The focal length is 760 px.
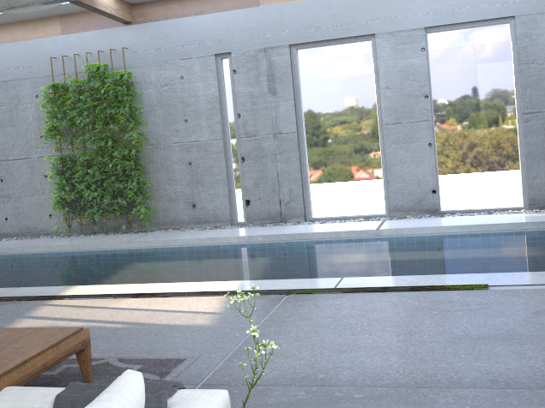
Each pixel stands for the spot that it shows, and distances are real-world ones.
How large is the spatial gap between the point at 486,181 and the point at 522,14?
2169 millimetres

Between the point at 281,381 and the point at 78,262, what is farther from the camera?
the point at 78,262

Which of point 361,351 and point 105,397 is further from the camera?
point 361,351

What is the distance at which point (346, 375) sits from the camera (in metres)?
4.36

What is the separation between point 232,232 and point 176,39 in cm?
293

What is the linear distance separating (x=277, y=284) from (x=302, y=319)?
1.30m

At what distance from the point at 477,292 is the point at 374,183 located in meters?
4.61

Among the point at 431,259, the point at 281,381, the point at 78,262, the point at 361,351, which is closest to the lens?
the point at 281,381

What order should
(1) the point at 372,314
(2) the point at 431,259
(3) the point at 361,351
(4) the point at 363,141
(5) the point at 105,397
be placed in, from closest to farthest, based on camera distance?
(5) the point at 105,397
(3) the point at 361,351
(1) the point at 372,314
(2) the point at 431,259
(4) the point at 363,141

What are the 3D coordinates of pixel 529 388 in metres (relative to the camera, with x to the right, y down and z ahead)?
(1.29, 0.93, 3.94)

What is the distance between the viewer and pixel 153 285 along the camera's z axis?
732cm

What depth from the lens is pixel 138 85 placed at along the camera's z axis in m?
11.1

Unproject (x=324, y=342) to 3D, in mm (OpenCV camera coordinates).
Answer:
(338, 900, 5011)

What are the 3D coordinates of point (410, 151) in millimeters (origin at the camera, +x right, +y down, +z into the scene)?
(1839, -707, 10226)

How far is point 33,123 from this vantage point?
11627 mm

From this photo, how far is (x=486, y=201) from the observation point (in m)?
10.1

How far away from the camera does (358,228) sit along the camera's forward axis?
9693 millimetres

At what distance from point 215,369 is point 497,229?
5387 mm

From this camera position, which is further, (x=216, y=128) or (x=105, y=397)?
(x=216, y=128)

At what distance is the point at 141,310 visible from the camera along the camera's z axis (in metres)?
6.33

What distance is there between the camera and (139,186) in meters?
11.1

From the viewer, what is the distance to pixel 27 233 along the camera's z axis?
11.9 m

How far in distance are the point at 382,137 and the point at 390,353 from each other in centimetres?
598
